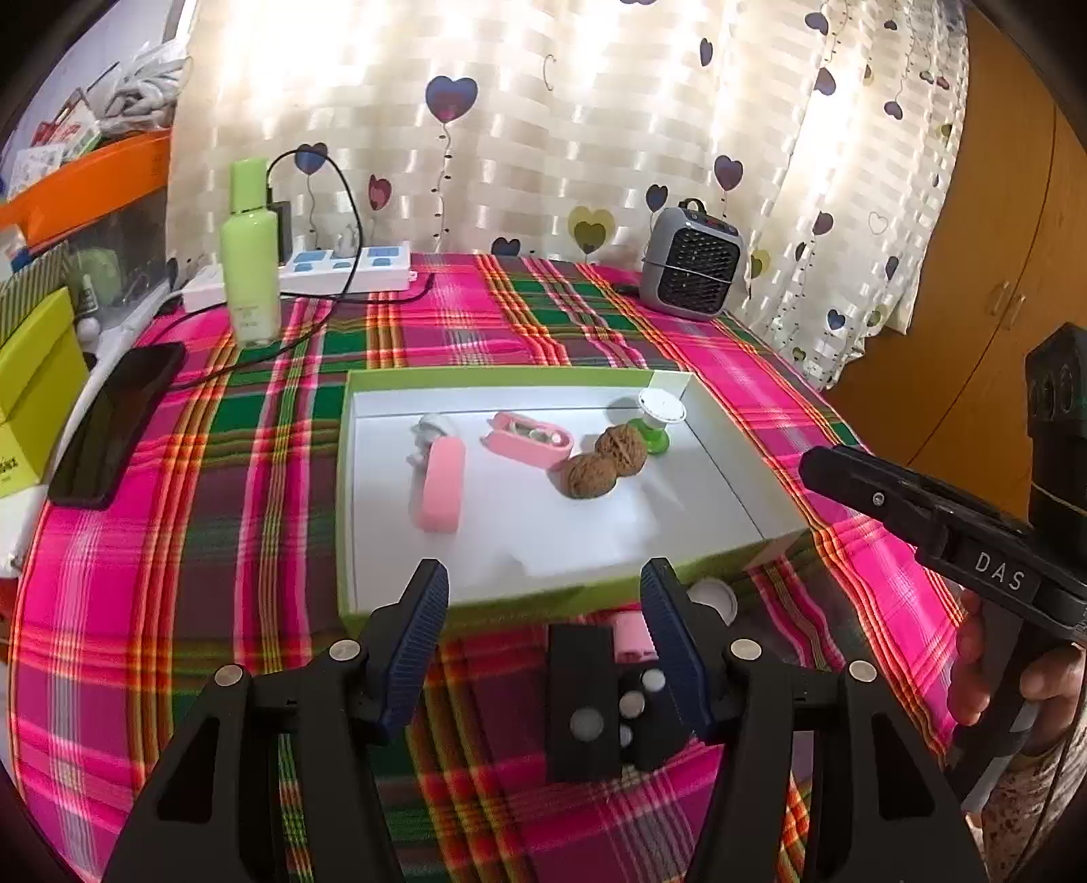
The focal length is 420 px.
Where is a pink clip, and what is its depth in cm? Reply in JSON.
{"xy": [534, 443], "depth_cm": 23.2}
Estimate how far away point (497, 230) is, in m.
0.50
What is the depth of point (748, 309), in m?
0.70
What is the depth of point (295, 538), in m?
0.18
